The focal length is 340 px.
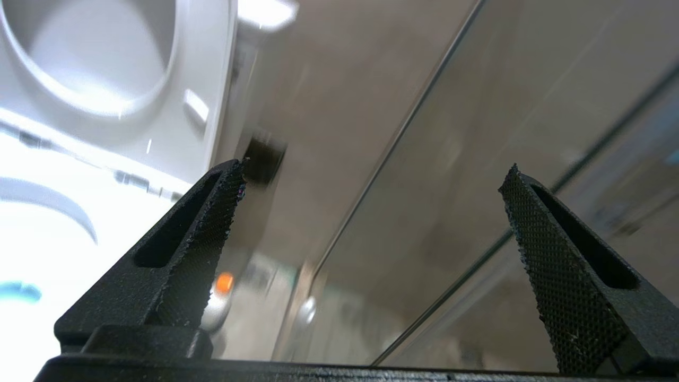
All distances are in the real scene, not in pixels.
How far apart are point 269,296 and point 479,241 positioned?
625 mm

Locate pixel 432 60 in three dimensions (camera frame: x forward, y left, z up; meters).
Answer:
(0.699, -0.186, 0.268)

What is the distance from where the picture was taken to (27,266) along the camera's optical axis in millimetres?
558

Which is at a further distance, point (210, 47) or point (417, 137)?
point (417, 137)

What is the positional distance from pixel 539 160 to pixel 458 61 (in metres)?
0.297

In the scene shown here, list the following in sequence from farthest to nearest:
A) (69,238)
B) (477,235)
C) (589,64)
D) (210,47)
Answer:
(477,235) → (589,64) → (69,238) → (210,47)

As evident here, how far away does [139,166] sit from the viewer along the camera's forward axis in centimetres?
55.1

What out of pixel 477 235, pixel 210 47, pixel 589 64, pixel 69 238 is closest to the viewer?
pixel 210 47

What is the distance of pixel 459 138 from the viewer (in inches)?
30.17

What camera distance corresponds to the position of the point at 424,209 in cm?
87.0

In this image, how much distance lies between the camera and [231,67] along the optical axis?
0.477 m

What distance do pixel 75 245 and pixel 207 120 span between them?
305mm

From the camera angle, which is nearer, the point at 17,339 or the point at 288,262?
the point at 17,339

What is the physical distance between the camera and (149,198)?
575 millimetres

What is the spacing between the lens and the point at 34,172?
53.0cm

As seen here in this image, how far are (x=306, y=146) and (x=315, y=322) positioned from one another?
50.9cm

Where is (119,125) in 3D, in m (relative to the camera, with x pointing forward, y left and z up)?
(0.519, 0.339, 0.100)

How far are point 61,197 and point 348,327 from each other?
0.781m

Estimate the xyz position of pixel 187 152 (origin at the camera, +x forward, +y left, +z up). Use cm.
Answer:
(53.5, 24.1, 6.1)

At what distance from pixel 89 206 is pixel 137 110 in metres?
0.167

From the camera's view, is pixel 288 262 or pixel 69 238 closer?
pixel 69 238

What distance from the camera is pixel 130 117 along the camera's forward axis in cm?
51.6

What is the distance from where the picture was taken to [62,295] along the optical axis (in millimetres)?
554
